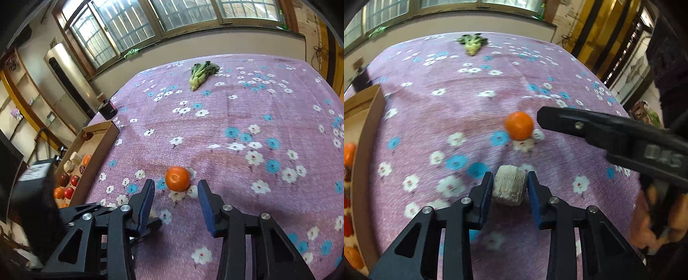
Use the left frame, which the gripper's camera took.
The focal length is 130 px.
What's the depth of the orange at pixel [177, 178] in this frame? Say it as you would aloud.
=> one hundred sixty-four millimetres
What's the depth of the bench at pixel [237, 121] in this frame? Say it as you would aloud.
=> two hundred fifteen millimetres
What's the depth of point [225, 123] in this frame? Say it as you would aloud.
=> two hundred twenty-two millimetres
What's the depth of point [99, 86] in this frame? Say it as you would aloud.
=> one thousand seven hundred sixty-three millimetres
